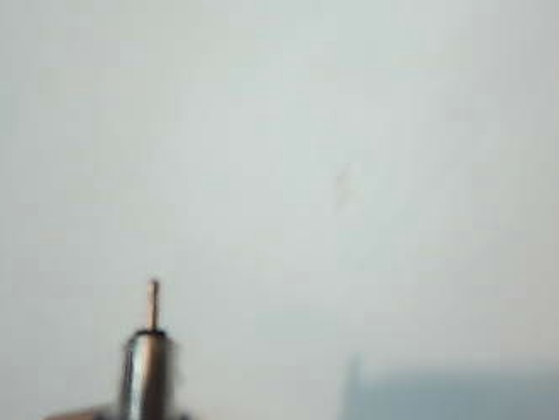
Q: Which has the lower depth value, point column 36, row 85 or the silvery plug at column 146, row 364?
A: The silvery plug at column 146, row 364
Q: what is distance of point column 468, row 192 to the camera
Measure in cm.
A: 27 cm
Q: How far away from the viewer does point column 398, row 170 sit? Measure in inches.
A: 11 in
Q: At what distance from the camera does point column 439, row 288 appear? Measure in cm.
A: 27 cm
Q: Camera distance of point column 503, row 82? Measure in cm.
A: 26 cm
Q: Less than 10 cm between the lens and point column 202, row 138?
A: No
